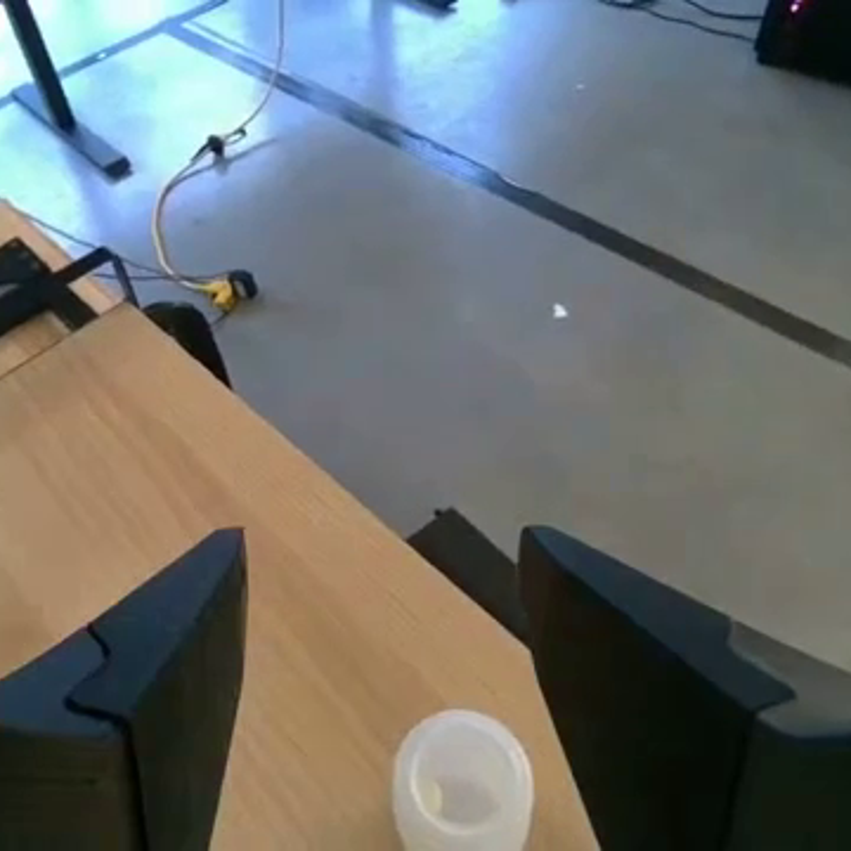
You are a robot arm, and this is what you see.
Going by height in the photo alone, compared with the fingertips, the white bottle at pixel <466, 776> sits lower.
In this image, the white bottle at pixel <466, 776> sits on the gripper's right.
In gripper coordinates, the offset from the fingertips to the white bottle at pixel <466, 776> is 0.9 inches right, 3.3 inches down and 1.6 inches forward.
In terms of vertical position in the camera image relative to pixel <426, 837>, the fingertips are further up.
